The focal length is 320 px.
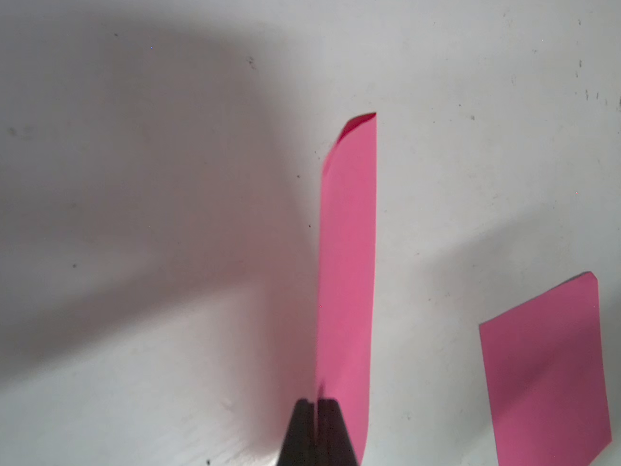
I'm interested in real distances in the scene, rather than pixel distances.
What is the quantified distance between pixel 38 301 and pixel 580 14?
41.7cm

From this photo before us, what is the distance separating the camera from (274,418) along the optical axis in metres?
0.149

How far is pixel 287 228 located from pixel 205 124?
5.6cm

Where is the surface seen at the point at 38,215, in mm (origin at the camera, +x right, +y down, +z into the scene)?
(-95, -6, 115)

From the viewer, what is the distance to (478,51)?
0.214 meters

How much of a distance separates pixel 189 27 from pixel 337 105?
7.4 cm

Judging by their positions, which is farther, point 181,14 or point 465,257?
point 465,257

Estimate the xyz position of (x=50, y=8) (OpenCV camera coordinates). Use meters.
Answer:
(-0.093, -0.076, 0.118)

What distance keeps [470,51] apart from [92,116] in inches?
8.69

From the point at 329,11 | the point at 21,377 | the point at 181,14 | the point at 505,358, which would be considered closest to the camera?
the point at 21,377

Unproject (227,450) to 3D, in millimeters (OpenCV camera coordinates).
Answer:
(-36, 88, 140)

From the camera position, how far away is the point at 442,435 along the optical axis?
192 mm

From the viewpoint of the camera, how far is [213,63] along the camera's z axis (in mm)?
141

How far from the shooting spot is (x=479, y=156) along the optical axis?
0.211 metres

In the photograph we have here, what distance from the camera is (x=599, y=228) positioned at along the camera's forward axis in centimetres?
27.3

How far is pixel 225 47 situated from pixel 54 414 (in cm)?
14.9

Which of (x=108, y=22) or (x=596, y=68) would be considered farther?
(x=596, y=68)

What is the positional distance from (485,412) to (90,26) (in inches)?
11.13

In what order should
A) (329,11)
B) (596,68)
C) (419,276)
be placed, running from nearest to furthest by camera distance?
(329,11)
(419,276)
(596,68)

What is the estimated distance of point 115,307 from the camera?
0.408ft

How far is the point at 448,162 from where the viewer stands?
199 millimetres

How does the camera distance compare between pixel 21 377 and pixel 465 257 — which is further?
pixel 465 257

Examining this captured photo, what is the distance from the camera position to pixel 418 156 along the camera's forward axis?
189 millimetres
